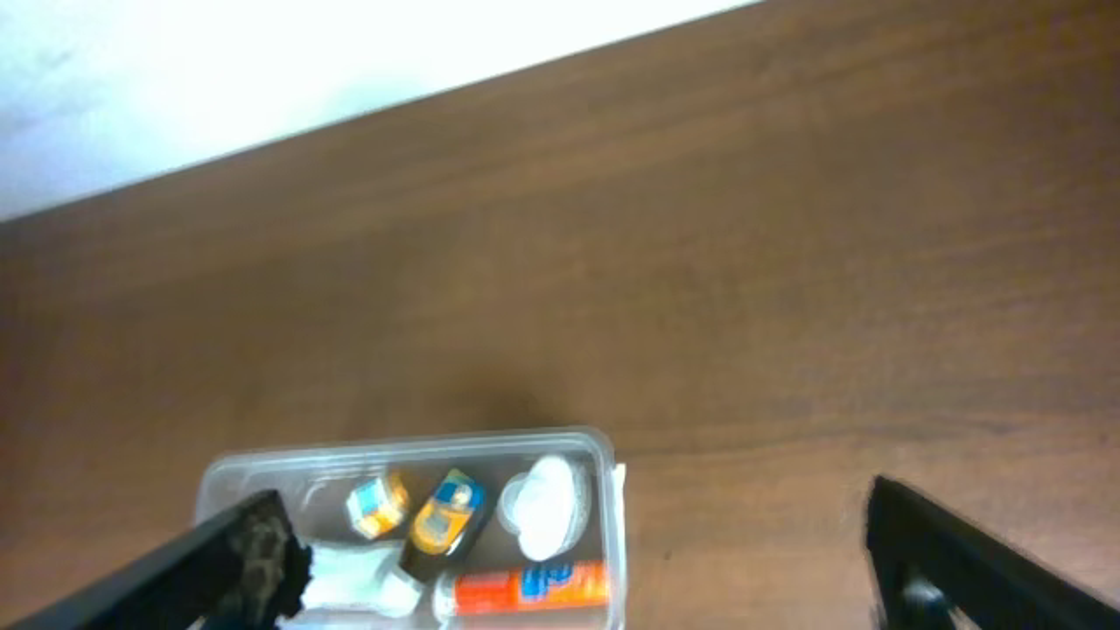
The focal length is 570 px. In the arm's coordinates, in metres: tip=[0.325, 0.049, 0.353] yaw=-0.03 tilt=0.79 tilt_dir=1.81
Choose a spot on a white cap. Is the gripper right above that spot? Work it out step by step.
White cap: at (543, 504)
Going straight down, the gripper lands at: (679, 509)
Error right in the image ≈ -0.075 m
Error up in the image ≈ 0.003 m
Image right, in the arm's axes = (cos(yaw), sin(yaw)) = (cos(-0.03), sin(-0.03)) = (1.000, -0.030)
Image up, in the arm's axes = (-sin(yaw), cos(yaw)) = (0.030, 1.000)
Move = error right × image right + error up × image up = -0.075 × (1.000, -0.030) + 0.003 × (0.030, 1.000) = (-0.075, 0.005) m
Goal = tip + move = (0.325, 0.049) + (-0.075, 0.005) = (0.250, 0.054) m
Length of the move = √((-0.075)² + 0.005²) = 0.075 m
Lined up (within 0.02 m)? 0.075 ≥ 0.02, so no
